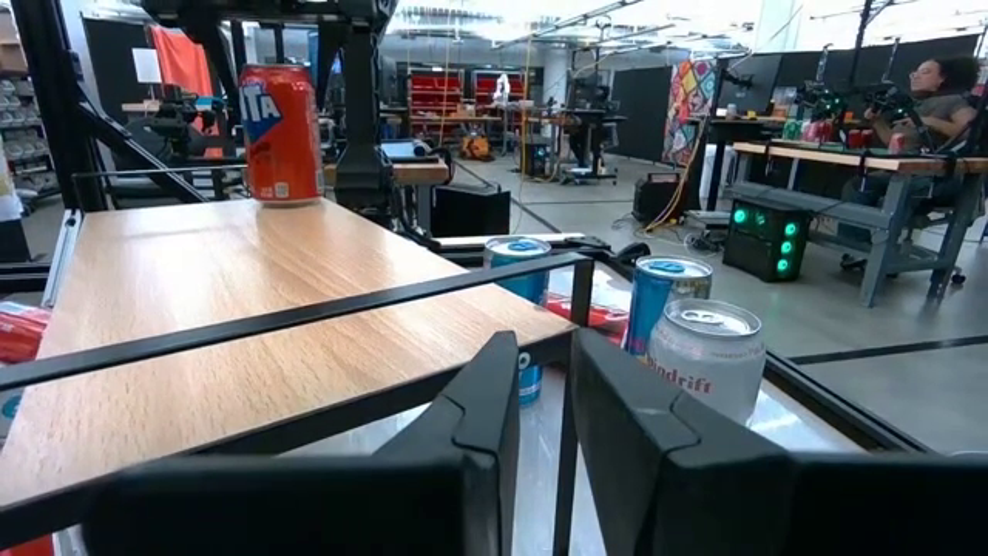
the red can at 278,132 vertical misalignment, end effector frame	Up by 2 centimeters.
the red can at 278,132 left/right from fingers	Left by 20 centimeters.
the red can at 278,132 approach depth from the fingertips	37 centimeters.
